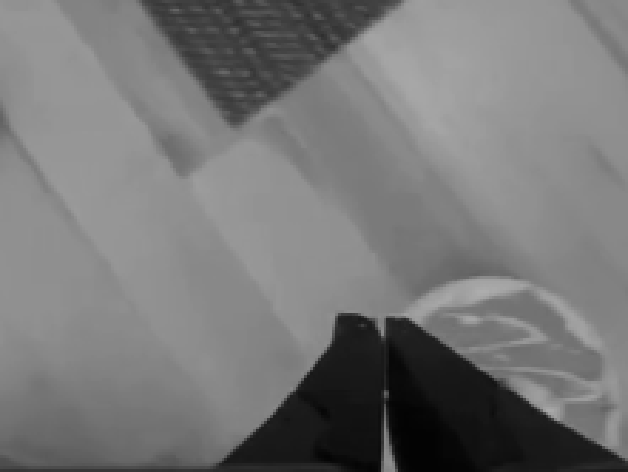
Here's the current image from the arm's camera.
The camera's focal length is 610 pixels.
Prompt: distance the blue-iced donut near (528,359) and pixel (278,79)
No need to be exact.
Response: 134 mm

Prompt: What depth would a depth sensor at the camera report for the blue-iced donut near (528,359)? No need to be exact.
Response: 191 mm

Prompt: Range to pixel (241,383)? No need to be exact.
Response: 230 mm

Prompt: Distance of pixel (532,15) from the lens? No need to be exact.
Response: 221 mm

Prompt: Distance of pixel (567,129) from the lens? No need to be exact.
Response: 219 mm

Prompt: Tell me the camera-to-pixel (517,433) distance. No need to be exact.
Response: 64 mm

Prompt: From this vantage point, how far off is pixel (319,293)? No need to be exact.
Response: 227 mm

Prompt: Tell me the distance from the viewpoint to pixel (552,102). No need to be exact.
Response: 220 mm

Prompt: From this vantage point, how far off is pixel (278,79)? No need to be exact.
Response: 231 mm

